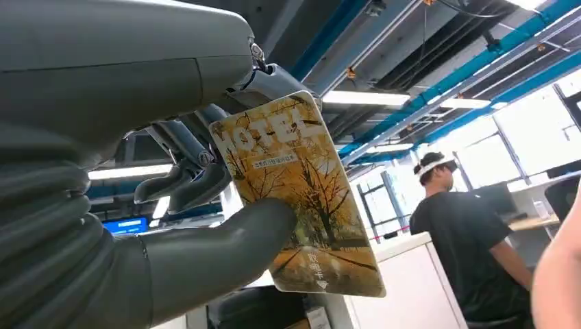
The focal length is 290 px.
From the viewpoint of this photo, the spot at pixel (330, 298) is 75.0 centimetres away.
